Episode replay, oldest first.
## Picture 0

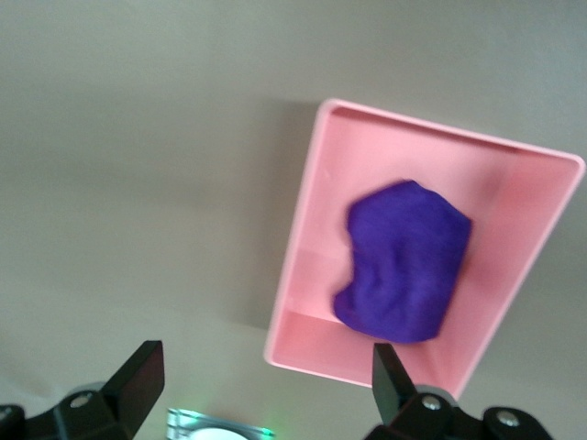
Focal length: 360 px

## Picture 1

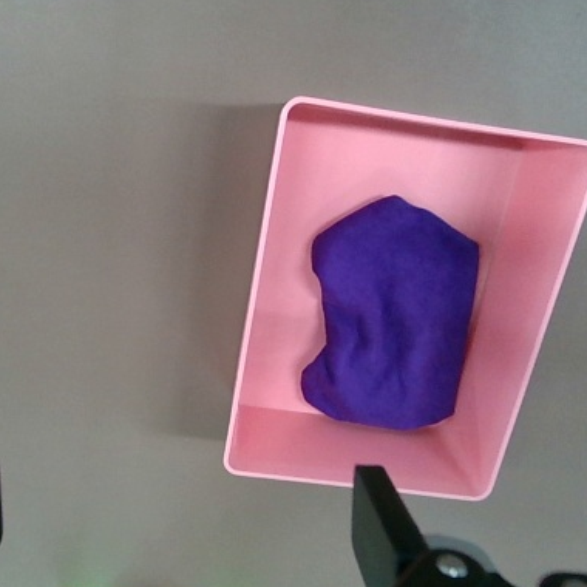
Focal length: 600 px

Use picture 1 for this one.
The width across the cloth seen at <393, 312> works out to 14.5 cm.
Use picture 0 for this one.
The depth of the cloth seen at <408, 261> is 45.8 cm.
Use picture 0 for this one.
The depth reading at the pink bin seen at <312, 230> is 47.5 cm.
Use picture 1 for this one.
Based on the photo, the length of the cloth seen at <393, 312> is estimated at 22.3 cm.
